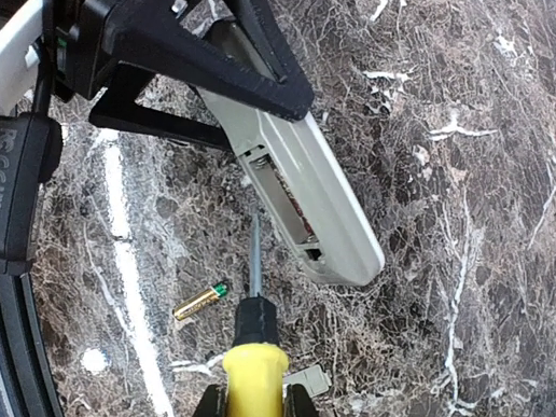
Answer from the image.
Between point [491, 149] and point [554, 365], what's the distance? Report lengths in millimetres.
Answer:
221 millimetres
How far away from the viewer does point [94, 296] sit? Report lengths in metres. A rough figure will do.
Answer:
0.25 metres
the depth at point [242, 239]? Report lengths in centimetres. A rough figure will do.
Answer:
26 centimetres
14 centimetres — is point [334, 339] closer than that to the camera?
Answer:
nope
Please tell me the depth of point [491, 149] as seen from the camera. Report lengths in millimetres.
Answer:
281 millimetres
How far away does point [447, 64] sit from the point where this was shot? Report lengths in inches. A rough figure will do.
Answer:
11 inches
